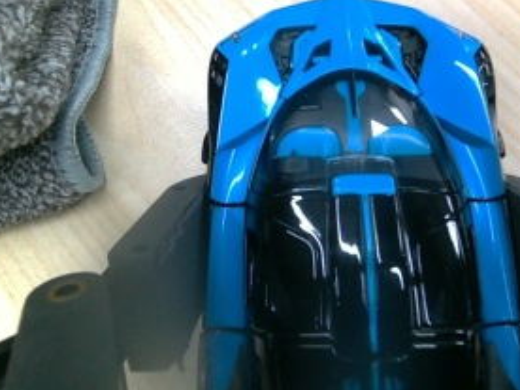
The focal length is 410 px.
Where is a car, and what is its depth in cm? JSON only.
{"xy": [362, 306], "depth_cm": 6.8}
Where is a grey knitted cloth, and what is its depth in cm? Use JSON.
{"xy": [16, 10], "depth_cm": 10.3}
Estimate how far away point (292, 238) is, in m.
0.07
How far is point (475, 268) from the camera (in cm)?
7.2
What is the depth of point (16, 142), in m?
0.10
